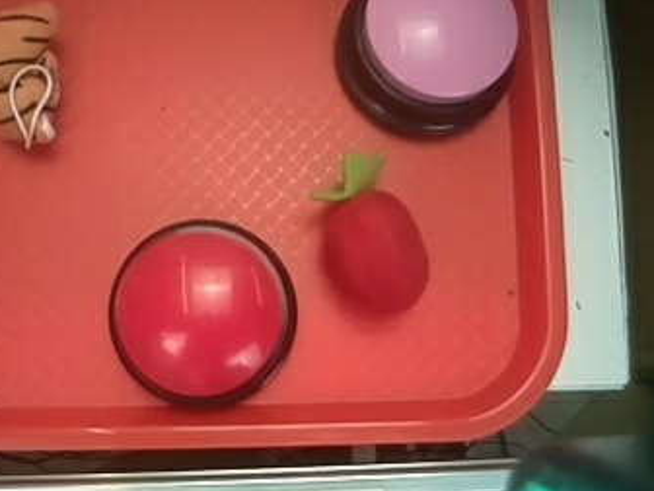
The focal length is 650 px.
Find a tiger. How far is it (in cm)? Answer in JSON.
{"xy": [18, 67], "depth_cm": 27.3}
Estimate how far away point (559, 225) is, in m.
0.304
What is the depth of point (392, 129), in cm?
30.8
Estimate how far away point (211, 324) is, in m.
0.271
